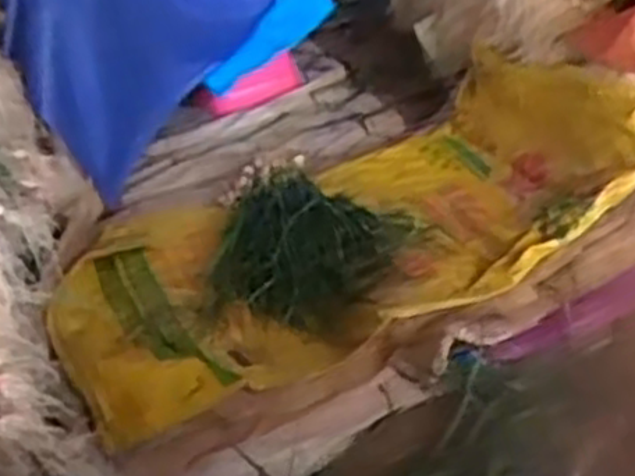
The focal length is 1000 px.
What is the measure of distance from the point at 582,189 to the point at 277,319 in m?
0.474

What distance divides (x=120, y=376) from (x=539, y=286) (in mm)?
534

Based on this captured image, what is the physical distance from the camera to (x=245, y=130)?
77.69 inches

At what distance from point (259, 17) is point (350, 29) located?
0.646m

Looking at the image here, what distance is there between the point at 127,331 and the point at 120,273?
155 millimetres

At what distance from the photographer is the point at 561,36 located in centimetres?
158.6

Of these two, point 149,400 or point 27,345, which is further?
point 149,400

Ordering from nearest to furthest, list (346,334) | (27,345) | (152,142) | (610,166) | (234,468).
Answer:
(27,345), (234,468), (346,334), (610,166), (152,142)

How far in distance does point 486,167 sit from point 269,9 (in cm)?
66.1

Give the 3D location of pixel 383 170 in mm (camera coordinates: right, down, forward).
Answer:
(112, -114, 1678)

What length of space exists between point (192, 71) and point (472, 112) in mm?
534

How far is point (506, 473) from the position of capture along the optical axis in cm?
96.1

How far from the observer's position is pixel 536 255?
1.309 metres

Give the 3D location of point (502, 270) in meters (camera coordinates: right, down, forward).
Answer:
(0.243, 0.043, 1.302)

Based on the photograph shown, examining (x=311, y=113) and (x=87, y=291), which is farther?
(x=311, y=113)

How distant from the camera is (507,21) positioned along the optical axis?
167.6 cm

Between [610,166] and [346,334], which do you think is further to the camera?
[610,166]

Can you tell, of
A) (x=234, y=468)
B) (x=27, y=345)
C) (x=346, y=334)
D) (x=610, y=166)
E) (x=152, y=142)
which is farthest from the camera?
(x=152, y=142)

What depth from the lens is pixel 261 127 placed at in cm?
199.0

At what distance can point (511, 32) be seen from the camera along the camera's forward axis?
5.497 ft

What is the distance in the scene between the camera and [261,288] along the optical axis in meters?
1.348

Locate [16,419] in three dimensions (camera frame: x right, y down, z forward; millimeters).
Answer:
(-255, 154, 883)

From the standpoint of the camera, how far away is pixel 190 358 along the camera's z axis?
1.181 meters
